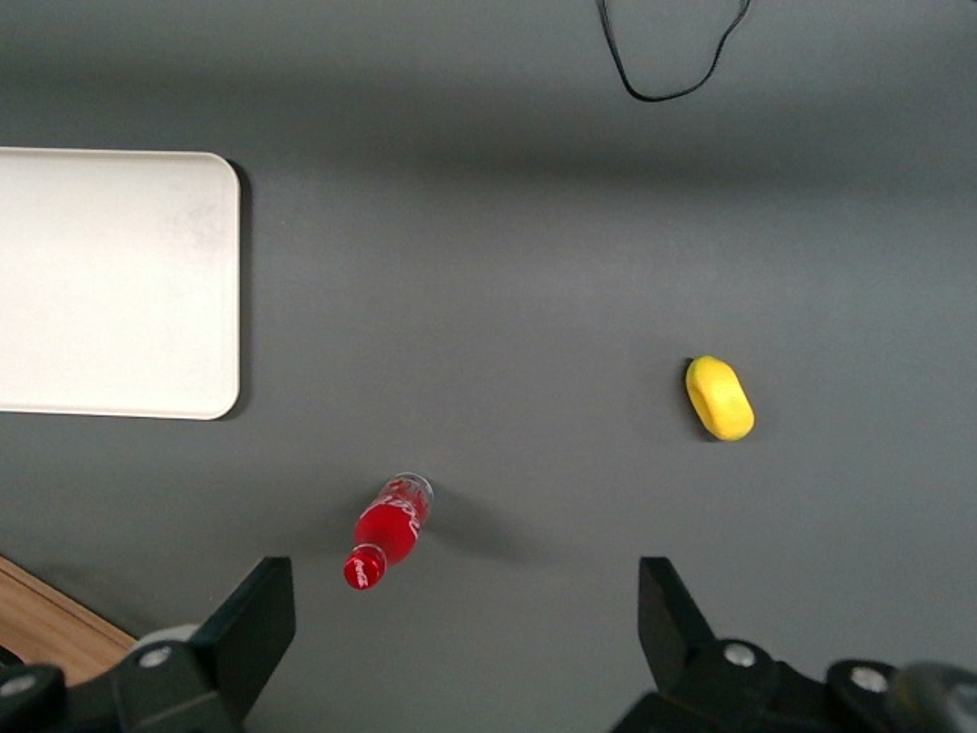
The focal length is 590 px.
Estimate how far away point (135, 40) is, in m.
0.583
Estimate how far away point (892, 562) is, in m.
0.602
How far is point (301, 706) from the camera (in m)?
0.633
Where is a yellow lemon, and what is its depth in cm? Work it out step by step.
Pixel: (721, 397)
Endpoints: (698, 358), (738, 439)
Size in the image = √((738 − 698)² + (439 − 358)²) = 90 px
Actual size ≈ 8.4 cm
Depth = focal length × actual size / size in the image = 590 × 8.4 / 90 = 55.1 cm
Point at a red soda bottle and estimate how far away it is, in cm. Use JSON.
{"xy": [383, 532], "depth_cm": 47.4}
